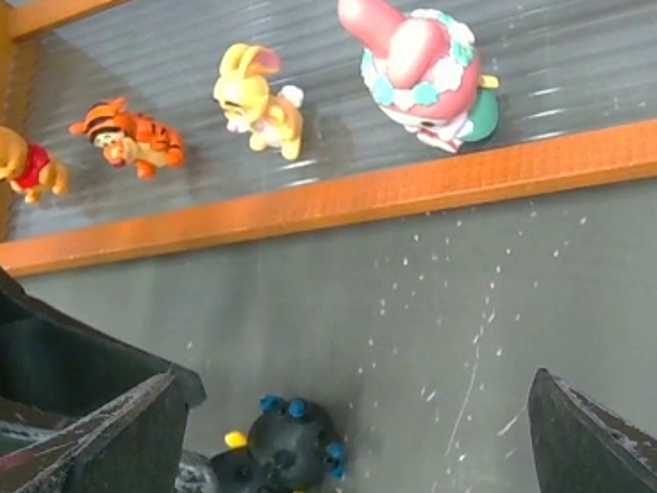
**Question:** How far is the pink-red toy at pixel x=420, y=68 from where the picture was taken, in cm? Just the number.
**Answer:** 24.0

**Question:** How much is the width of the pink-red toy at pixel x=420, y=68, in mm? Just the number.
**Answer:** 41

